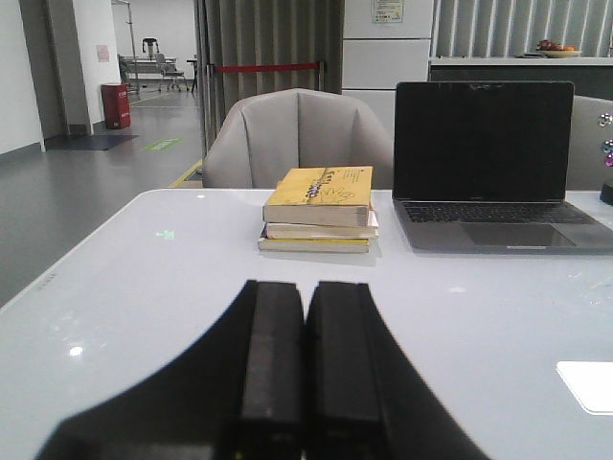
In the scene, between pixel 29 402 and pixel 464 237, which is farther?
pixel 464 237

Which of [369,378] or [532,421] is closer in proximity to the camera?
[369,378]

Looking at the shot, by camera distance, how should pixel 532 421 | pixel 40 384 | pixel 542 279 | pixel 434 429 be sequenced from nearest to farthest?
pixel 434 429 → pixel 532 421 → pixel 40 384 → pixel 542 279

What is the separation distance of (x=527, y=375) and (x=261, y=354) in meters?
0.394

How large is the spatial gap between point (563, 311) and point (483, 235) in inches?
7.49

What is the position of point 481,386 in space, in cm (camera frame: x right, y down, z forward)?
(14.5, 14.8, 39.4)

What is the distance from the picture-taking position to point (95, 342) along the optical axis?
17.93 inches

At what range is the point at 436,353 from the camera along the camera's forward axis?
43.6 cm

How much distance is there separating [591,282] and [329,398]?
0.594m

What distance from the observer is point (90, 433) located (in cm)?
6.1

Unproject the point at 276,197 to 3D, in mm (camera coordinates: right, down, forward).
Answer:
(-45, -15, 674)

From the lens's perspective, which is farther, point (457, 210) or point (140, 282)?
point (457, 210)

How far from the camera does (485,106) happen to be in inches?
31.59

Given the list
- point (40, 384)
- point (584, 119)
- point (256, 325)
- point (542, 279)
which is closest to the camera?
point (256, 325)

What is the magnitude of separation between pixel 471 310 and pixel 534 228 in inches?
10.36

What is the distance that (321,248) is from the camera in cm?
64.4

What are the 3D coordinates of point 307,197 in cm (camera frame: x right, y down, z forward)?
(0.1, -1.5, 66.6)

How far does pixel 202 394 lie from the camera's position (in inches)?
2.88

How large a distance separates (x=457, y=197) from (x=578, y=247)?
22.9cm

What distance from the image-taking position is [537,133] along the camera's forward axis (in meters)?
0.810

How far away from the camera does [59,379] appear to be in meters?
0.405

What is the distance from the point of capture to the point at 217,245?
2.204 ft
